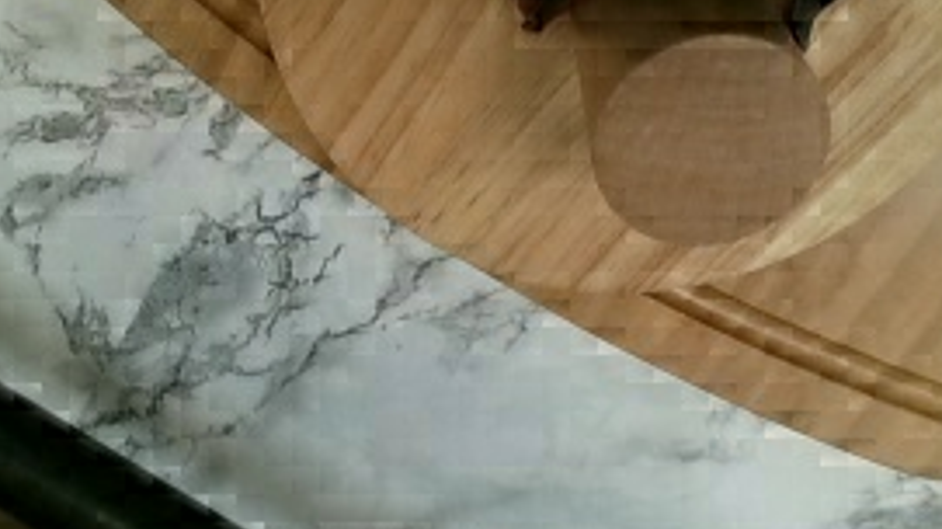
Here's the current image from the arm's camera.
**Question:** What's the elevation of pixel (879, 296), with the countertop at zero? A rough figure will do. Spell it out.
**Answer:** two centimetres

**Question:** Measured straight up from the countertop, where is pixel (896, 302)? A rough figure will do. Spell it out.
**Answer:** two centimetres

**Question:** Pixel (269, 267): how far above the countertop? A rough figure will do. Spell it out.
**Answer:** zero centimetres

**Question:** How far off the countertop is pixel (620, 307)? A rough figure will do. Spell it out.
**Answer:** two centimetres

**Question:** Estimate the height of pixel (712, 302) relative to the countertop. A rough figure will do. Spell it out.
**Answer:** two centimetres

